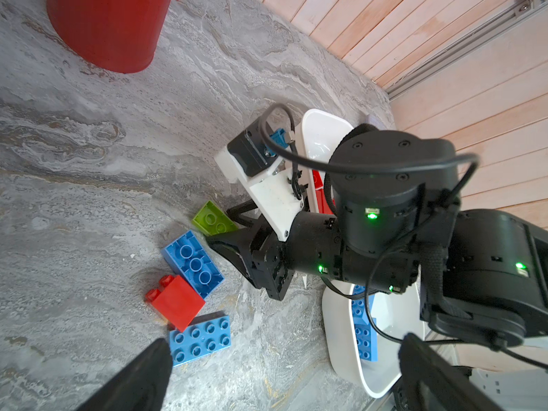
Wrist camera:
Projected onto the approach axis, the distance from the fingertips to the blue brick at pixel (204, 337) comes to 10.6 cm.
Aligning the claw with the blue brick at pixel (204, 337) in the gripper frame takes 8.2 cm left and 13.0 cm down.
